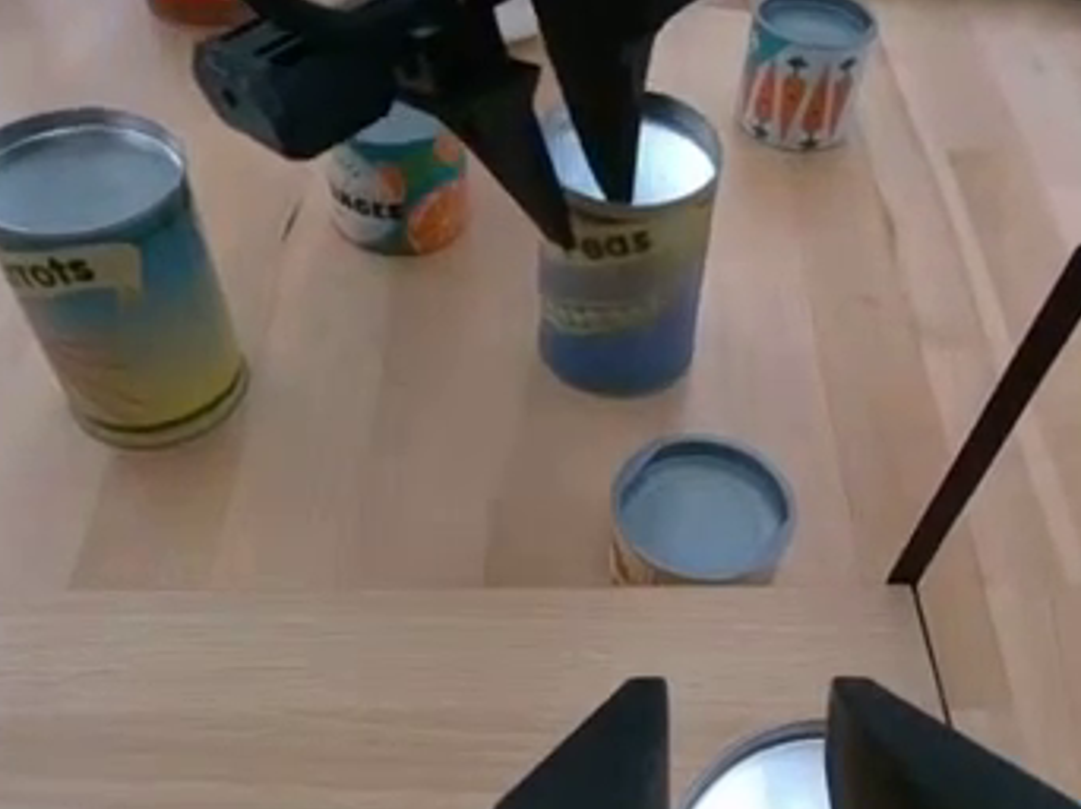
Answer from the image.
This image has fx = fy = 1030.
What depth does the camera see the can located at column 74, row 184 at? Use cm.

That's 32.8 cm.

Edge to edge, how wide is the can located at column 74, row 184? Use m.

Somewhere near 0.061 m.

